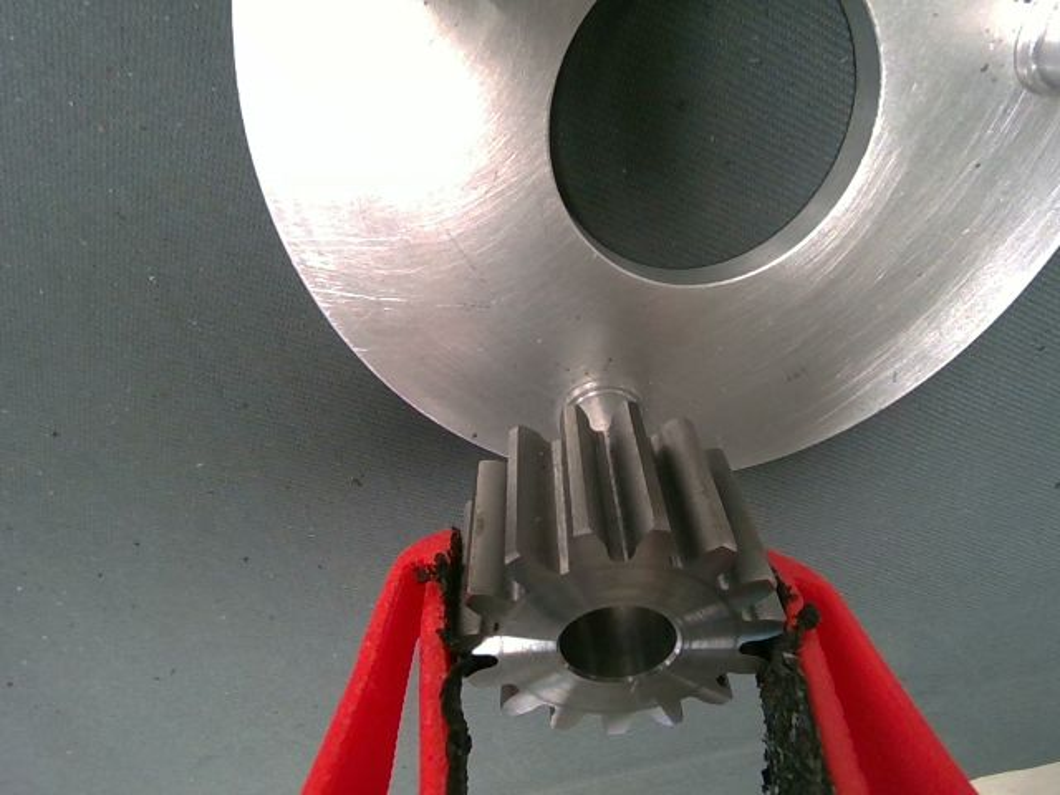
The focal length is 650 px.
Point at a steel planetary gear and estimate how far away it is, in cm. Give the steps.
Position in the image: (620, 583)
Endpoints: (464, 589), (759, 539)
Span in the image = sqrt((759 - 464)^2 + (589 - 539)^2) = 299 px
Actual span: about 3.6 cm
Depth = focal length * actual span / span in the image = 650 * 3.6 / 299 = 7.8 cm
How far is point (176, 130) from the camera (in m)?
0.10
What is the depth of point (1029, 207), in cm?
10.9
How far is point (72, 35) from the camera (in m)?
0.09
